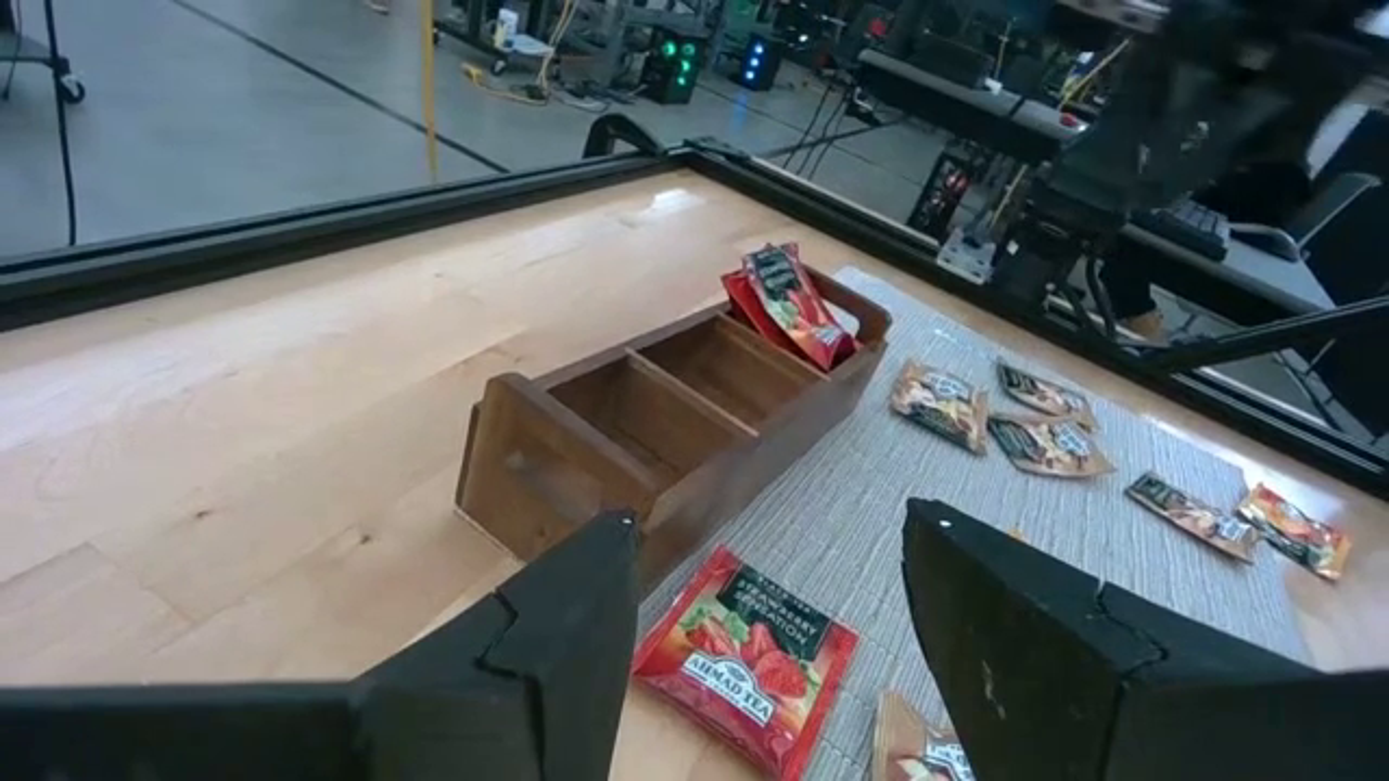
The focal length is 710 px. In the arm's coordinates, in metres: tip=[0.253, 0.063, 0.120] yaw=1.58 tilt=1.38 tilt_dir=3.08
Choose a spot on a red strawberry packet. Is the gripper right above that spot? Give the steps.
Red strawberry packet: pixel (773, 293)
Going straight down, the gripper lands: below the image
Gap right in the image ≈ 0.051 m
Gap up in the image ≈ 0.264 m
Image right, in the arm's axes = (cos(yaw), sin(yaw)) = (cos(1.58), sin(1.58)) = (-0.009, 1.000)
Image up, in the arm's axes = (-sin(yaw), cos(yaw)) = (-1.000, -0.009)
Move = gap right × image right + gap up × image up = 0.051 × (-0.009, 1.000) + 0.264 × (-1.000, -0.009) = (-0.264, 0.049) m
New position = tip + move = (0.253, 0.063) + (-0.264, 0.049) = (-0.011, 0.112) m
Length of the move = √((-0.264)² + 0.049²) = 0.269 m
Lined up (within 0.02 m)? 0.269 ≥ 0.02, so no
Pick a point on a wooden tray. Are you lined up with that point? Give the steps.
Wooden tray: pixel (667, 424)
Going straight down, the gripper lands: below the image
Gap right in the image ≈ 0.008 m
Gap up in the image ≈ 0.167 m
Image right, in the arm's axes = (cos(yaw), sin(yaw)) = (cos(1.58), sin(1.58)) = (-0.009, 1.000)
Image up, in the arm's axes = (-sin(yaw), cos(yaw)) = (-1.000, -0.009)
Move = gap right × image right + gap up × image up = 0.008 × (-0.009, 1.000) + 0.167 × (-1.000, -0.009) = (-0.167, 0.006) m
New position = tip + move = (0.253, 0.063) + (-0.167, 0.006) = (0.086, 0.069) m
Length of the move = √((-0.167)² + 0.006²) = 0.167 m
Lined up (within 0.02 m)? 0.167 ≥ 0.02, so no
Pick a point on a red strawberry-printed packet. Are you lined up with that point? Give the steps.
Red strawberry-printed packet: pixel (745, 651)
Going straight down, the gripper lands: below the image
Gap right in the image ≈ 0.049 m
Gap up in the image ≈ 0.083 m
Image right, in the arm's axes = (cos(yaw), sin(yaw)) = (cos(1.58), sin(1.58)) = (-0.009, 1.000)
Image up, in the arm's axes = (-sin(yaw), cos(yaw)) = (-1.000, -0.009)
Move = gap right × image right + gap up × image up = 0.049 × (-0.009, 1.000) + 0.083 × (-1.000, -0.009) = (-0.083, 0.048) m
New position = tip + move = (0.253, 0.063) + (-0.083, 0.048) = (0.170, 0.111) m
Length of the move = √((-0.083)² + 0.048²) = 0.096 m
Lined up (within 0.02 m)? 0.096 ≥ 0.02, so no
